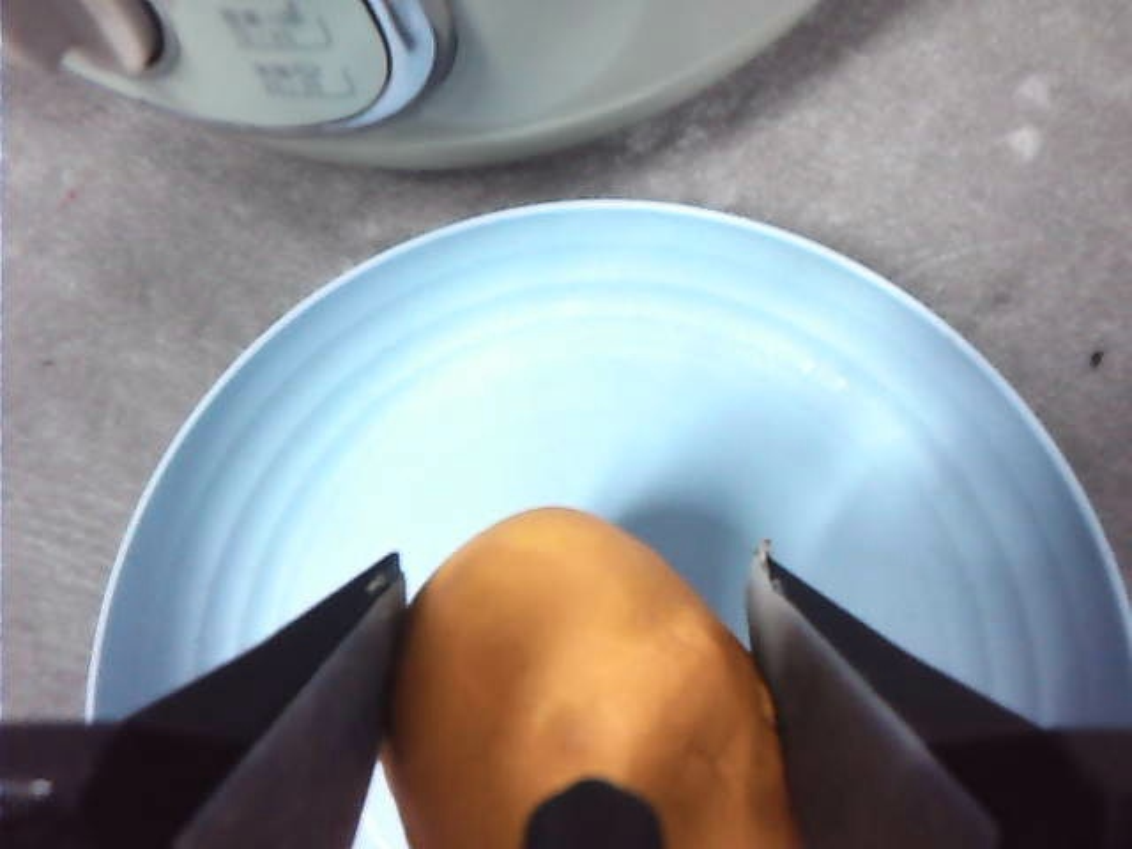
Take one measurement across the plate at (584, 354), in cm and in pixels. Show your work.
True size ≈ 18.3 cm
Edges: (161, 459), (1064, 463)
Size in pixels = √((1064 - 161)² + (463 - 459)²) = 903 px
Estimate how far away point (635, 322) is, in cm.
18.4
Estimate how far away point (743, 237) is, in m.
0.170
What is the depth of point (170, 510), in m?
0.173
